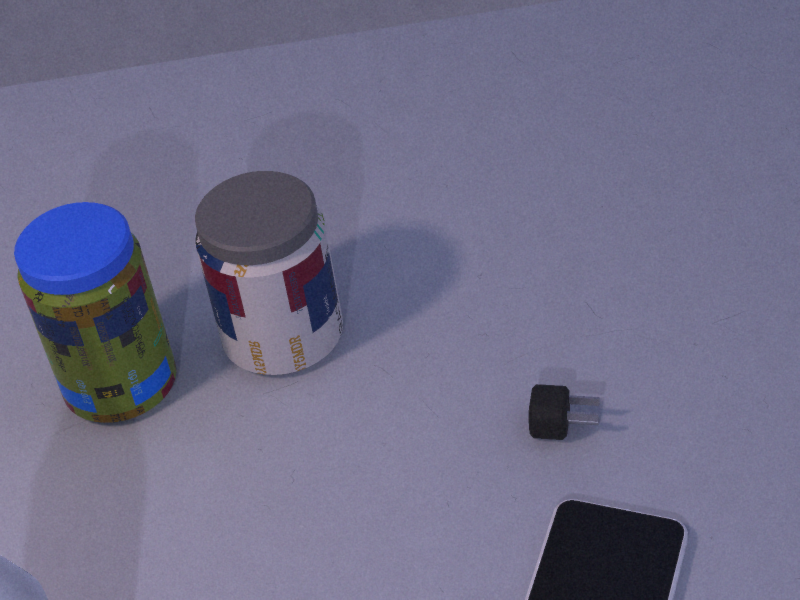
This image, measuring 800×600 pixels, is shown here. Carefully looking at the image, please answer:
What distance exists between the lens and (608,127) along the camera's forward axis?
1129mm

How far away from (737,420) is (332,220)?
1.082 ft

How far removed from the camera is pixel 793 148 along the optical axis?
1090mm

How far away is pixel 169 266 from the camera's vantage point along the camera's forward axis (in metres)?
1.069

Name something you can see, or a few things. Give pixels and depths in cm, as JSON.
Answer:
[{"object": "jar", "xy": [268, 272], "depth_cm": 91.5}]

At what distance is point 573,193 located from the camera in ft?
3.543

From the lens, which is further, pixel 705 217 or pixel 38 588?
pixel 705 217

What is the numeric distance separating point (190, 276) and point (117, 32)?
6.559ft

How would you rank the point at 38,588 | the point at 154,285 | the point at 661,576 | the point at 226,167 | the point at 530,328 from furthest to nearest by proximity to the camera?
1. the point at 226,167
2. the point at 154,285
3. the point at 530,328
4. the point at 661,576
5. the point at 38,588

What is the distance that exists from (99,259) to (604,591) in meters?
0.344

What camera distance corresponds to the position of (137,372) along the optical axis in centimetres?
94.0

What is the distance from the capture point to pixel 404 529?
2.900 ft

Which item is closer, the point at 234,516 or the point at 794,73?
the point at 234,516

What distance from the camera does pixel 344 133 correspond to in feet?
3.795

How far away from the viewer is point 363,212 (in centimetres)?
108.9

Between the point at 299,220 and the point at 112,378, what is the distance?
15.1 cm

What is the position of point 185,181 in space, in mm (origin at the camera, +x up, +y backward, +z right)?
(88, -1135, -160)

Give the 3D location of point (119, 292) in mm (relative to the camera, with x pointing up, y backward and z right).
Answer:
(4, -897, -165)
